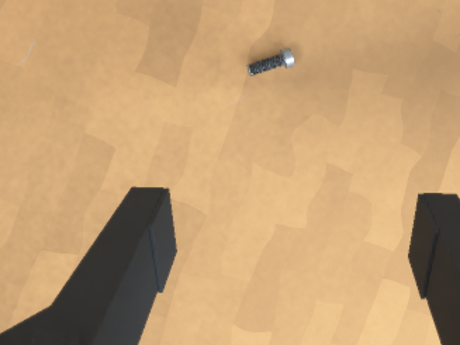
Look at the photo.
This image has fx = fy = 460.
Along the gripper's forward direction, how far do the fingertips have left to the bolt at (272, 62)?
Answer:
4.0 inches
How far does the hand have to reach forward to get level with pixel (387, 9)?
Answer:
5.1 inches
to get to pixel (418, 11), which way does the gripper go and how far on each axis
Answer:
Right 2.4 inches; up 1.2 inches; forward 5.2 inches
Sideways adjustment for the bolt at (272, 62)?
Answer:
Left 0.4 inches
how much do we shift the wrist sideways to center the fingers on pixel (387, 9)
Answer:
Right 1.8 inches
